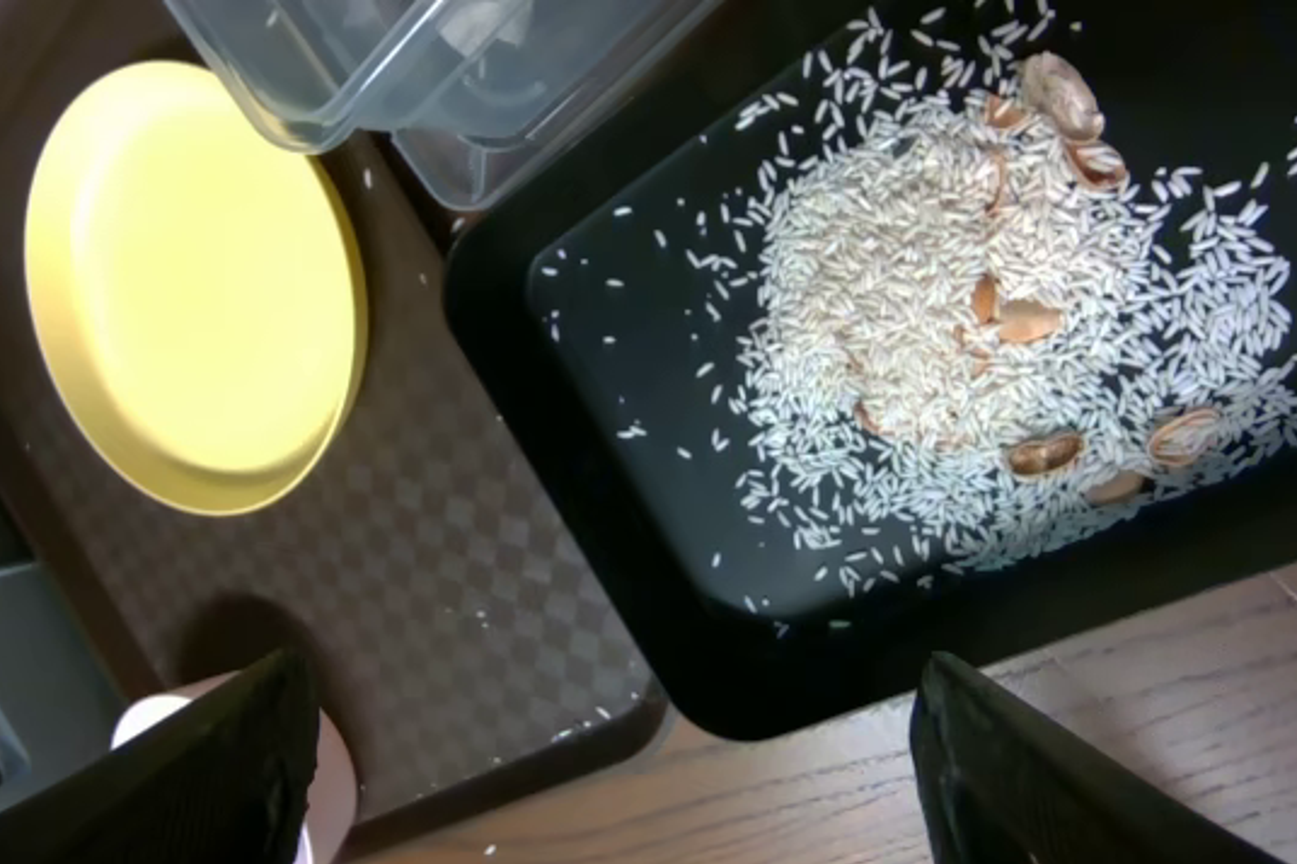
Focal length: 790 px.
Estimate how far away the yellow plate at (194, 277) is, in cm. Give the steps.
Actual size ≈ 18.1 cm
Edge pixels: (44, 146), (333, 435)
Apparent size = √((333 − 44)² + (435 − 146)²) = 409 px
Depth = focal length × actual size ÷ apparent size = 790 × 18.1 ÷ 409 = 35.0 cm
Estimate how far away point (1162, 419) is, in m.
0.218
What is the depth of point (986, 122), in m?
0.218
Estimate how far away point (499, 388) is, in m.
0.261
